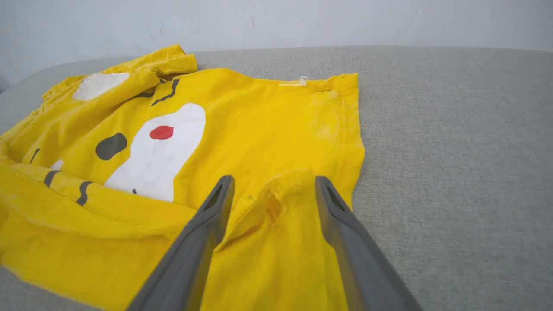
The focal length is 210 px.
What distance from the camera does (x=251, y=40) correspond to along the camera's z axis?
0.480 meters

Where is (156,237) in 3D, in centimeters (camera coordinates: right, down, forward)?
(-8.3, 4.6, 14.5)

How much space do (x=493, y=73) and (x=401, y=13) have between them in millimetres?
241

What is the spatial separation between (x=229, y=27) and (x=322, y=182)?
0.504m

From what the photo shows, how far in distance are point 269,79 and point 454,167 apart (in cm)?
20.7

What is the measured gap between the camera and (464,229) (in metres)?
0.133

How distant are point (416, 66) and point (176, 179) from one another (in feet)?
0.972

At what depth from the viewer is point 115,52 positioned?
562 millimetres

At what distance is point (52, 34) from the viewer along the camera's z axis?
54.5cm

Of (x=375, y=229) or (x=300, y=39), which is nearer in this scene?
(x=375, y=229)

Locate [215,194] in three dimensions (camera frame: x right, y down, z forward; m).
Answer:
(-0.027, 0.010, 0.094)

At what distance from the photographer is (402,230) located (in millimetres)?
136

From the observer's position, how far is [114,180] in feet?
0.582

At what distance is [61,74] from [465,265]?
628mm

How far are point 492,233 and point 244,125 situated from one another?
20.2 centimetres

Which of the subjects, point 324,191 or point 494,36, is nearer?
point 324,191

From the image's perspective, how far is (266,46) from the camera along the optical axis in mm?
484

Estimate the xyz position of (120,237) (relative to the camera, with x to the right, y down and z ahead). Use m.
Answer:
(-0.107, 0.046, 0.143)

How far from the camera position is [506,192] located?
0.473 ft

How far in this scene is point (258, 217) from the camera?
0.133 metres

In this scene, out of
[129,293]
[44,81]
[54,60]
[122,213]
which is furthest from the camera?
[54,60]

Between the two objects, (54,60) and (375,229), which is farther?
(54,60)

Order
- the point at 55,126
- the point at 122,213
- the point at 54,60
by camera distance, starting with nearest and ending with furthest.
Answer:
the point at 122,213, the point at 55,126, the point at 54,60
